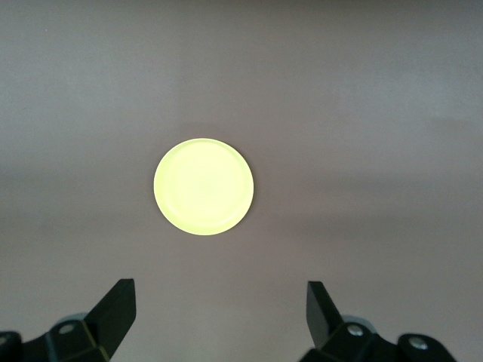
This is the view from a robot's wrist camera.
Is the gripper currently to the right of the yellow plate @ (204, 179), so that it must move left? Yes.
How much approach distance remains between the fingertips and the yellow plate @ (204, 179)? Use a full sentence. Along where the gripper points, the separation between its tips and the yellow plate @ (204, 179) is 0.395 m.
